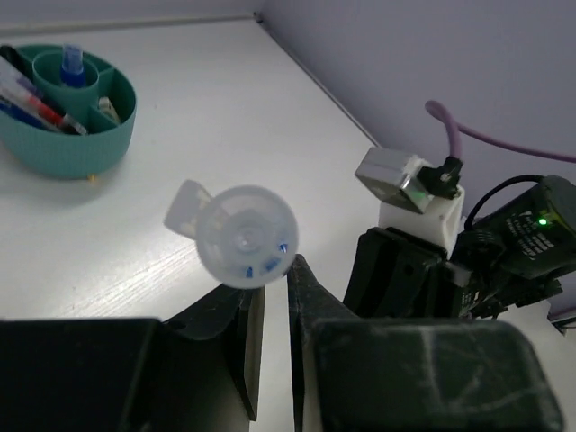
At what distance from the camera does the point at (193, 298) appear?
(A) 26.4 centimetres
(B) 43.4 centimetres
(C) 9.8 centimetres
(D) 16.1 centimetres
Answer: (B) 43.4 centimetres
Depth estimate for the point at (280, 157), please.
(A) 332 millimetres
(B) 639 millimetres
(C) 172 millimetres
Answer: (B) 639 millimetres
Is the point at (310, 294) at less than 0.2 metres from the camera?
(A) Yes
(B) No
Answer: (A) Yes
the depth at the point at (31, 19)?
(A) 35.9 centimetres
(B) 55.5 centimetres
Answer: (B) 55.5 centimetres
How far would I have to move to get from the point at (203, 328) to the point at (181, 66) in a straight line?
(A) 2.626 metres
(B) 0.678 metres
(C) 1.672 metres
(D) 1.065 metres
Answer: (B) 0.678 metres
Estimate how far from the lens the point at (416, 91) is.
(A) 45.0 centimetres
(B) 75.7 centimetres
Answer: (B) 75.7 centimetres
